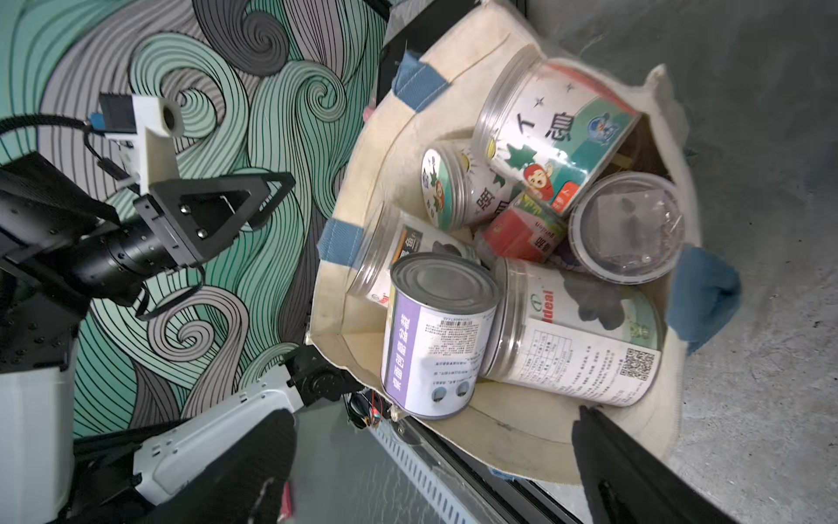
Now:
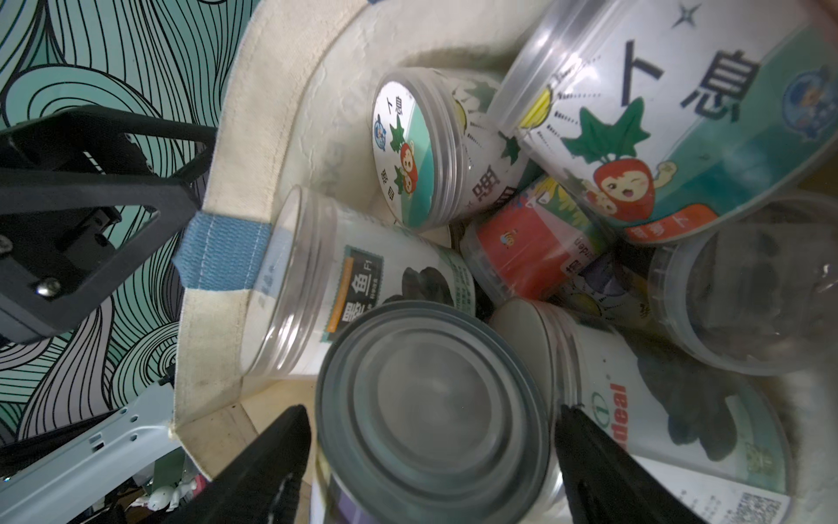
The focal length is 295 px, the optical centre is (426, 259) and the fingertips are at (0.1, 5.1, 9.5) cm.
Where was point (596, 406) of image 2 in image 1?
[533, 300]
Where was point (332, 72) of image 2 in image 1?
[399, 147]
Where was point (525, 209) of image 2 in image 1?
[507, 211]
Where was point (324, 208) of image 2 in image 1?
[394, 210]
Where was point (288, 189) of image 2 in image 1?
[374, 209]
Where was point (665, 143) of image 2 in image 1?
[544, 154]
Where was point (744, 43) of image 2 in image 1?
[565, 109]
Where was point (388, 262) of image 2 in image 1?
[425, 236]
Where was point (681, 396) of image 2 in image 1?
[589, 297]
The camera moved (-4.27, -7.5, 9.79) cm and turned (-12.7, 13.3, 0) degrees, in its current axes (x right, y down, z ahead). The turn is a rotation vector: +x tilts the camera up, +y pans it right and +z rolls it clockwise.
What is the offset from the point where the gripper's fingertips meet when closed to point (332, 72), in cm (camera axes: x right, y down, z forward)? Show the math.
Match in image 1: (399, 147)
Lens distortion: small, but non-square pixels can throw off triangulation
Depth by eye ~ 15.2 cm
Right of the camera ~ -4.9 cm
Down from the camera ~ -9.0 cm
From the fingertips = (right, down, depth) - fingertips = (-4.9, -9.0, 15.2) - (0.1, 5.1, 9.5) = (-5.0, -14.1, 5.7) cm
Would the fingertips close on that exact spot? no
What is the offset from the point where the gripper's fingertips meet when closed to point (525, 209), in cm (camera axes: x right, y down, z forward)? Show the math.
Match in image 1: (507, 211)
Lens distortion: small
With the camera's turn undone = (507, 211) rotated by (12.7, -13.3, 0) degrees = (439, 143)
Parallax in x = 439 - 525 = -86 px
Pixels from centre = 439 - 426 = 13 px
Depth = (focal length * move right - pixels from centre * move ahead) / parallax = (295 * (-4.27) - 13 * 9.79) / (-86) = (-1259.65 - 127.27) / (-86) = -1386.92 / (-86) = 16.1 cm
Right of the camera = (x - centre x) * depth / focal length = (525 - 426) * 16.1 / 295 = 5.4 cm
Down from the camera = (y - centre y) * depth / focal length = (209 - 259) * 16.1 / 295 = -2.7 cm
From the fingertips = (right, down, depth) - fingertips = (5.4, -2.7, 16.1) - (0.1, 5.1, 9.5) = (5.3, -7.8, 6.6) cm
Would the fingertips close on that exact spot? no
